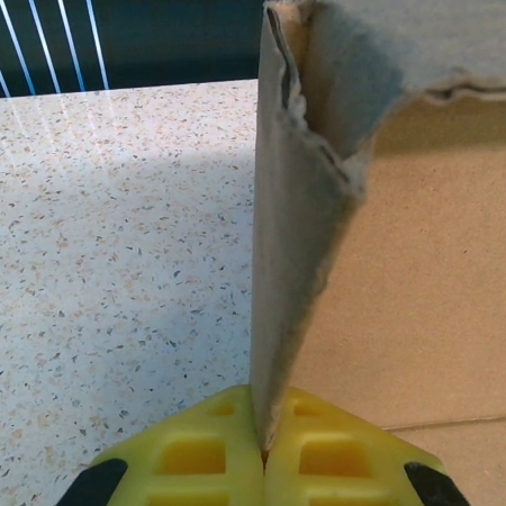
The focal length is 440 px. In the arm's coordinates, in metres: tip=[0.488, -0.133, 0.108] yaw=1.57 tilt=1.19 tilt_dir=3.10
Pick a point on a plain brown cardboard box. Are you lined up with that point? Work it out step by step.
Plain brown cardboard box: pixel (409, 93)
Going straight down, the gripper lands at: (264, 414)
Gap right in the picture ≈ 0.010 m
Gap up in the picture ≈ 0.009 m
Picture right, in the arm's axes = (cos(yaw), sin(yaw)) = (cos(1.57), sin(1.57)) = (0.001, 1.000)
Picture up, in the arm's axes = (-sin(yaw), cos(yaw)) = (-1.000, 0.001)
Move = gap right × picture right + gap up × picture up = 0.010 × (0.001, 1.000) + 0.009 × (-1.000, 0.001) = (-0.009, 0.010) m
Target = tip + move = (0.488, -0.133) + (-0.009, 0.010) = (0.479, -0.123) m
Length of the move = √((-0.009)² + 0.010²) = 0.013 m
Lined up (within 0.02 m)? 0.013 < 0.02, so yes
